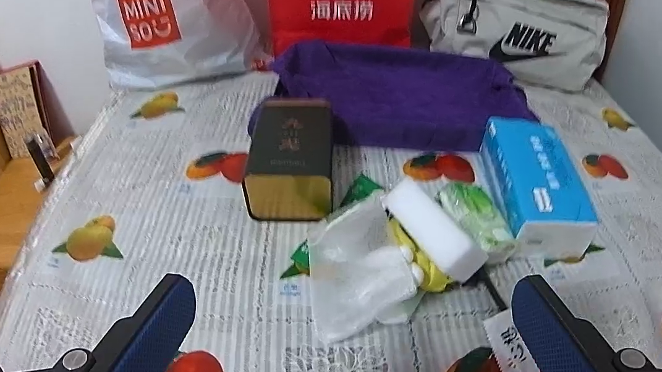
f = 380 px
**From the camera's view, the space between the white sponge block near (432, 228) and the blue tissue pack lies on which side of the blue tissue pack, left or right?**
left

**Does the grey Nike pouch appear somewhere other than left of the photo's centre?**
yes

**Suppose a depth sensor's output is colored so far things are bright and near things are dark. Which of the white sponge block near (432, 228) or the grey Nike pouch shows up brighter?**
the grey Nike pouch

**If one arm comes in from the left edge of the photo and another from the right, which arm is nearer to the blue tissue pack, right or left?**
right

